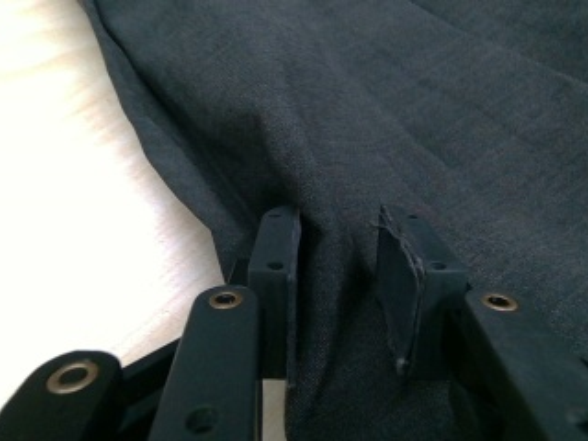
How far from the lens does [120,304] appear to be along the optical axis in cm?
12.0

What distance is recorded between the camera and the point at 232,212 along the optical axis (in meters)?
0.112

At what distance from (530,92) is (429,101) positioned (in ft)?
0.150

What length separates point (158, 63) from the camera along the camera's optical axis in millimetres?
134

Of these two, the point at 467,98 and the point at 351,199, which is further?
the point at 467,98

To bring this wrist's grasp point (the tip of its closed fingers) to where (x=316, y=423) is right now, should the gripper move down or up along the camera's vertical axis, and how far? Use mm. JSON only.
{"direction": "down", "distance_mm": 40}

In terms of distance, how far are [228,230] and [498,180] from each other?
0.100 m

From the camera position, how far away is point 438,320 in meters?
0.076

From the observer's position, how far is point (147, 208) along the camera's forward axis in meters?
0.135

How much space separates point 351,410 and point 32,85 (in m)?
0.161

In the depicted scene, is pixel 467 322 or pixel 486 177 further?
pixel 486 177

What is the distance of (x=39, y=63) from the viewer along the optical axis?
159 millimetres

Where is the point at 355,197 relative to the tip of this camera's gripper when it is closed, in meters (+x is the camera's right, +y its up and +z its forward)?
(0.005, 0.013, 0.008)

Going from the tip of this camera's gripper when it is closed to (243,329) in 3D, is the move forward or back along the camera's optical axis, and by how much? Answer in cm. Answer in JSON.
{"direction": "back", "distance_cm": 4.9}

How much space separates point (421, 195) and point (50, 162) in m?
0.128

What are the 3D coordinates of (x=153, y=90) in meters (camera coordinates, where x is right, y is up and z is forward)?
(-0.049, 0.045, 0.139)

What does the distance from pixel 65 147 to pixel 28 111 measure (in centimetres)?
2.3

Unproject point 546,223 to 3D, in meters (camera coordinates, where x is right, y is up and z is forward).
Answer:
(0.088, -0.001, 0.134)

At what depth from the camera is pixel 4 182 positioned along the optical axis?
0.442 feet

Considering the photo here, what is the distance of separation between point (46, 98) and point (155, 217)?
68 mm

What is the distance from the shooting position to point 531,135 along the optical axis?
0.156 meters

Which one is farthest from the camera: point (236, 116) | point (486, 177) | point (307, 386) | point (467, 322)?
point (486, 177)

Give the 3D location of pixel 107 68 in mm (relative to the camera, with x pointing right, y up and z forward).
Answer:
(-68, 55, 145)

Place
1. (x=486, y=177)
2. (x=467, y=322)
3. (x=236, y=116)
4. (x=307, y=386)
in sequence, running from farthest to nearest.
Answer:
(x=486, y=177), (x=236, y=116), (x=307, y=386), (x=467, y=322)

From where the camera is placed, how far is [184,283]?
12.5 cm

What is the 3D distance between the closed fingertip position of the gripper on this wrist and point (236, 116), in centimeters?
4.7

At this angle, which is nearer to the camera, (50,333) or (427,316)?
(427,316)
